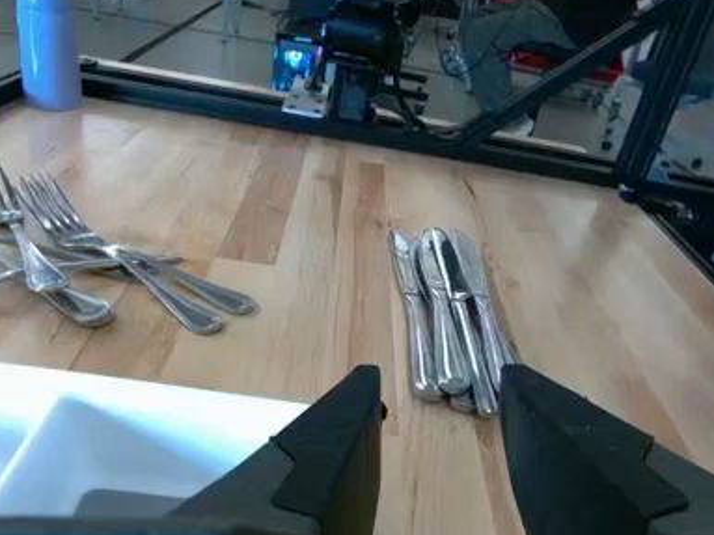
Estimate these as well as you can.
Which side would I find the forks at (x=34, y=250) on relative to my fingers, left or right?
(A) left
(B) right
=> A
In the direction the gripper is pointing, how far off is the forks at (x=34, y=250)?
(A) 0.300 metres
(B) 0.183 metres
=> A
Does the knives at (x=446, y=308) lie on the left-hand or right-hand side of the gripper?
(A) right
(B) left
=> A
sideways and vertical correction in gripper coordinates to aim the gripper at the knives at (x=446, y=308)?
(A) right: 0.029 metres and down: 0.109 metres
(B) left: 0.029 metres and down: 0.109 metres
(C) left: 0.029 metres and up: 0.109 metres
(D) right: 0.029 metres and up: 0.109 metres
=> A
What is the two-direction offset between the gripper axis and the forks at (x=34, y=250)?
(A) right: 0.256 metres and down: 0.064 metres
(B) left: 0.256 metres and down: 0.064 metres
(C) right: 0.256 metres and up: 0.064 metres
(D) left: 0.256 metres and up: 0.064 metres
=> B
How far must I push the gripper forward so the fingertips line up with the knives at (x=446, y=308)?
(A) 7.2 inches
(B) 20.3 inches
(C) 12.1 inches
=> C
